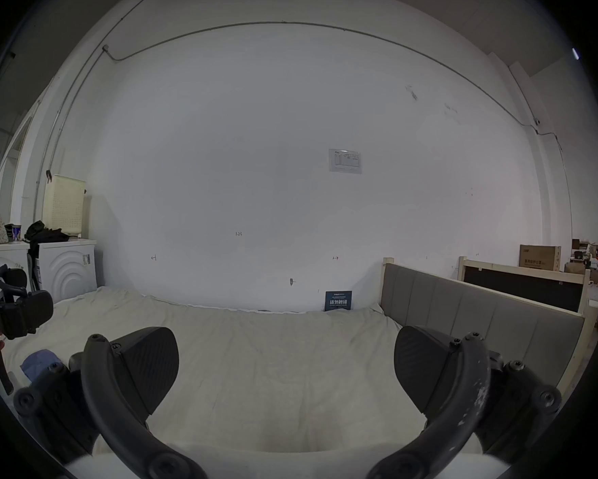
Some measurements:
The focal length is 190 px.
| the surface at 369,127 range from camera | 1.21 m |
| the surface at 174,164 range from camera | 1.10 m |
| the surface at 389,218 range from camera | 1.24 m |
